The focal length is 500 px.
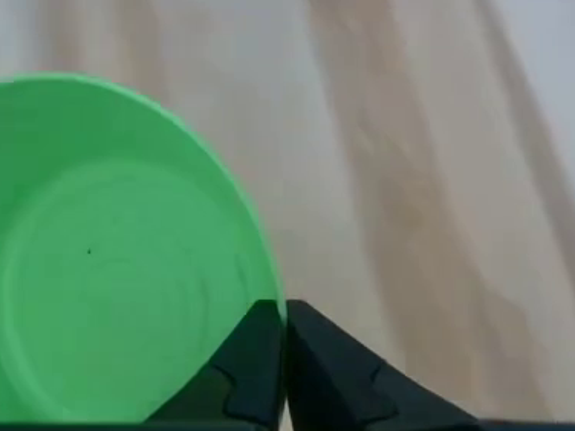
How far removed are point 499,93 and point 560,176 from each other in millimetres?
53

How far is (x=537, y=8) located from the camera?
11.32 inches

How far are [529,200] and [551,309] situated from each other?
55 mm

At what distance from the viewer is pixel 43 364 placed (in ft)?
0.470

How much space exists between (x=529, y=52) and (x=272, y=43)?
138 millimetres

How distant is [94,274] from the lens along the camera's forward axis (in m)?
0.143

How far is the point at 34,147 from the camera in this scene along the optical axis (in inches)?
5.16

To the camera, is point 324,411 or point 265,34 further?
point 265,34

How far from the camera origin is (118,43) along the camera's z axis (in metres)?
0.287

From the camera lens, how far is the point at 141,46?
28.6 cm

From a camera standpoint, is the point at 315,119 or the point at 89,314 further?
the point at 315,119

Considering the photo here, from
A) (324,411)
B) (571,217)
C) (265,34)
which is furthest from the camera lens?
(265,34)

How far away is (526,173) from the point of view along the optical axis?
0.267 m

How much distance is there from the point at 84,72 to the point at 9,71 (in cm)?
4.7

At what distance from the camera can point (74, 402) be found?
142mm

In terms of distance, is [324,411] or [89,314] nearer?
[324,411]

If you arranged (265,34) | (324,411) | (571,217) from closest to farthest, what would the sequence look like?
(324,411), (571,217), (265,34)

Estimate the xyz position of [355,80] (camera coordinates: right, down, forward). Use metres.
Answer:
(0.036, -0.074, 0.280)

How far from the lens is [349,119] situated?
27.4 centimetres

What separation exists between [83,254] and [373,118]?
180 millimetres

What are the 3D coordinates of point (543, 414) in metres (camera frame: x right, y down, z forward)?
(0.120, 0.094, 0.240)

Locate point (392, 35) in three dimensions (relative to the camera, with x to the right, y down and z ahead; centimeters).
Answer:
(5.7, -9.9, 28.5)

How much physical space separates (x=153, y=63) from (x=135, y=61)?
0.011m
